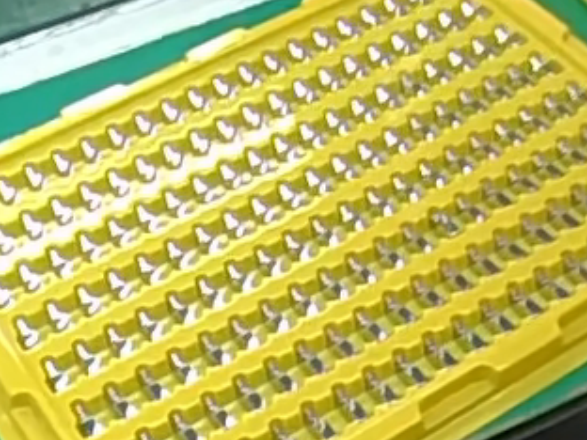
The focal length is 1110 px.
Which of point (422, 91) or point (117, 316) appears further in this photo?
point (422, 91)

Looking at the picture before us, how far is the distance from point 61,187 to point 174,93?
0.084 m

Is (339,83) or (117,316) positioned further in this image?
(339,83)

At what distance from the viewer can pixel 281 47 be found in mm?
620

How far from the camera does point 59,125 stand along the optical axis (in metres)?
0.566

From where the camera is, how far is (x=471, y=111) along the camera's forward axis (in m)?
0.590

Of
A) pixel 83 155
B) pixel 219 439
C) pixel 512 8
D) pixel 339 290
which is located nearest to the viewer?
pixel 219 439

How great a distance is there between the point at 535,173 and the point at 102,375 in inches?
9.25

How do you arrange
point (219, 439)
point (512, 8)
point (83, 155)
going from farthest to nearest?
point (512, 8) → point (83, 155) → point (219, 439)

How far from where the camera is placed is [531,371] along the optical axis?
0.492 metres

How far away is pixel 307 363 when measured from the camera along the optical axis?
49.0 centimetres

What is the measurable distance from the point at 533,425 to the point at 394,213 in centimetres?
12.1

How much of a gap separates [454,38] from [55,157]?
22.5 cm

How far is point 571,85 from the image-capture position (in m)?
0.602

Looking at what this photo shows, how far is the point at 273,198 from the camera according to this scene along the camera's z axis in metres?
0.552

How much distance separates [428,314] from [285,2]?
236mm

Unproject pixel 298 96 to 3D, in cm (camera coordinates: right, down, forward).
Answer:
(0.1, -6.3, 59.0)

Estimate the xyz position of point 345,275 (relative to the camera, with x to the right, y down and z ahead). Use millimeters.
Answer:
(23, 26, 523)

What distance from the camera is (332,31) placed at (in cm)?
63.1

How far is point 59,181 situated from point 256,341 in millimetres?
138

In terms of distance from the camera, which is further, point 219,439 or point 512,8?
point 512,8

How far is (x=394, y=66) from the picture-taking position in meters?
0.612

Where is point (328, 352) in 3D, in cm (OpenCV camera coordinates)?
(1.5, 5.9, 49.5)
